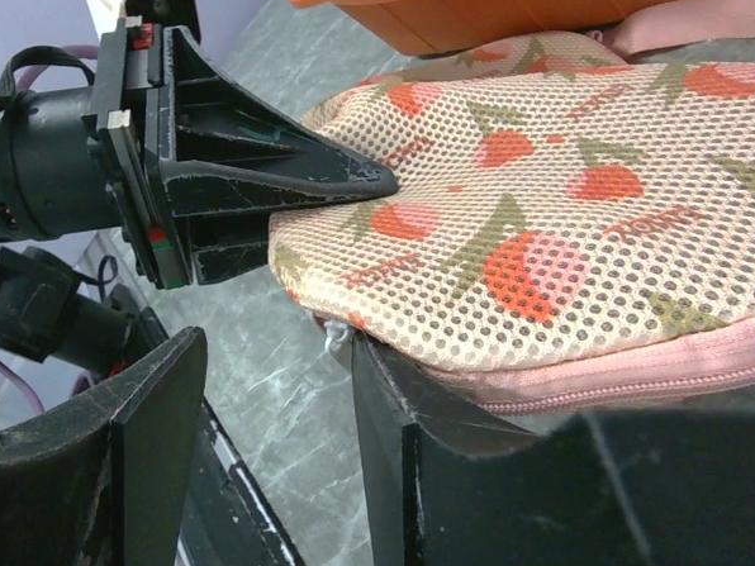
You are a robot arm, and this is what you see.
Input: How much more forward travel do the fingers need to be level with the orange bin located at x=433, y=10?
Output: Roughly 258 mm.
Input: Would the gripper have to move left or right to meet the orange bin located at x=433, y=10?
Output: Right.
